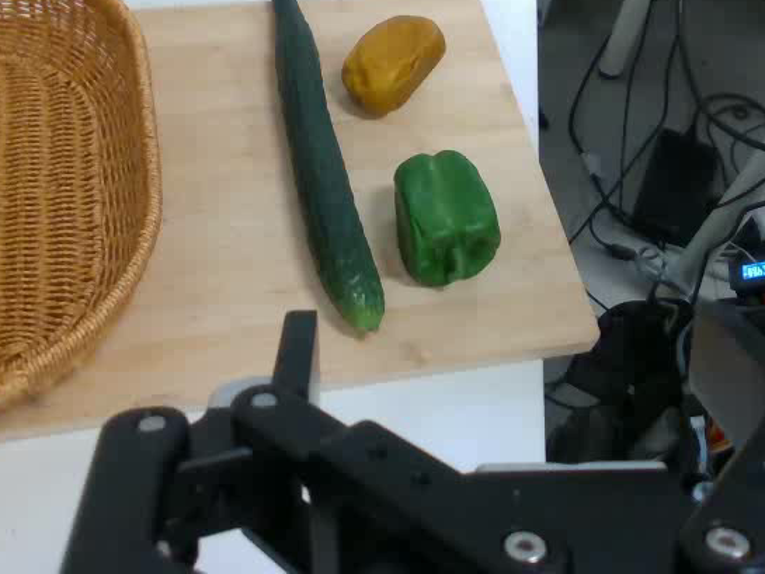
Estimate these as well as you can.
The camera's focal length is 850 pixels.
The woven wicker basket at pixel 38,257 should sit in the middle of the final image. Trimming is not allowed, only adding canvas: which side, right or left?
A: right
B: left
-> B
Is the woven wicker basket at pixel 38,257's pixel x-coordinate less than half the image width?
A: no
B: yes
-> B
